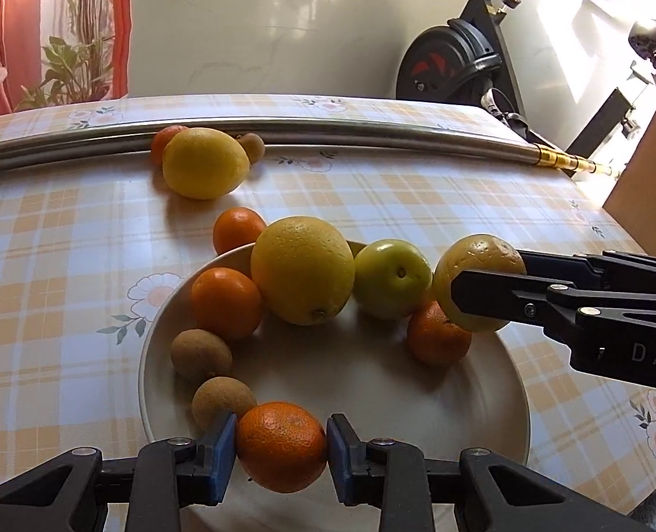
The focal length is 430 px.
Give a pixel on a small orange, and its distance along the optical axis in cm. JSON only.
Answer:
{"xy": [227, 303], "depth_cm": 20.4}

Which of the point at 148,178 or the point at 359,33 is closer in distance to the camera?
the point at 148,178

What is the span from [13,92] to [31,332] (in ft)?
2.525

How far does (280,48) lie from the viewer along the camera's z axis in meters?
1.375

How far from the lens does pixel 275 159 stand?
387 millimetres

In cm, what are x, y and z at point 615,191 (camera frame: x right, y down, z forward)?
(42.7, -12.2, 53.6)

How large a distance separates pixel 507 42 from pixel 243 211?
54.12 inches

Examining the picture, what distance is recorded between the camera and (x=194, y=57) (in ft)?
4.159

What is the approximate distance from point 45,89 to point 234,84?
0.732 metres

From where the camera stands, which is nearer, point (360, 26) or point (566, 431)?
point (566, 431)

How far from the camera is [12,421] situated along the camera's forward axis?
16.1cm

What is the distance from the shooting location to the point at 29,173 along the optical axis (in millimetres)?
308

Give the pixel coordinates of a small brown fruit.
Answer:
(251, 146)

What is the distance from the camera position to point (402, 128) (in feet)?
1.447

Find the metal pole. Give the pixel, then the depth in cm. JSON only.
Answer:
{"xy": [346, 130], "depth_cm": 41.7}

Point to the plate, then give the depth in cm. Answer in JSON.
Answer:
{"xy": [480, 421], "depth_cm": 21.8}

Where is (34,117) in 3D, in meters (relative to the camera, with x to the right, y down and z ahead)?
(-0.323, -0.182, 0.392)

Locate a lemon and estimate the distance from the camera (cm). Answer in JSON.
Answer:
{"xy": [205, 162], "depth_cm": 29.0}

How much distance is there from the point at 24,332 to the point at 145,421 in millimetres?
111

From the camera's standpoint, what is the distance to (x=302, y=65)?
145.3 centimetres

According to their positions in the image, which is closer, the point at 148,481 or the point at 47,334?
the point at 148,481

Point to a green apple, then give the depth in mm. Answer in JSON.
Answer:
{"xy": [394, 279], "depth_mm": 235}

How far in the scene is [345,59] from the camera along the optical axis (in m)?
1.495
